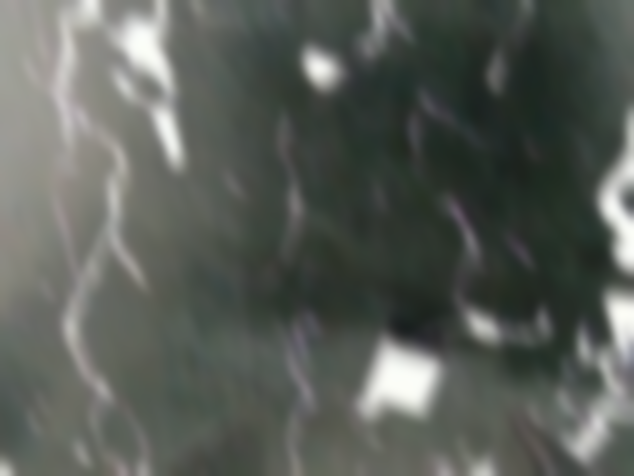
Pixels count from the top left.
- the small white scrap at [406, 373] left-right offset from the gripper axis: Right: 0.5 centimetres
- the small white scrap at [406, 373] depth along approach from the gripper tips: 1.2 centimetres
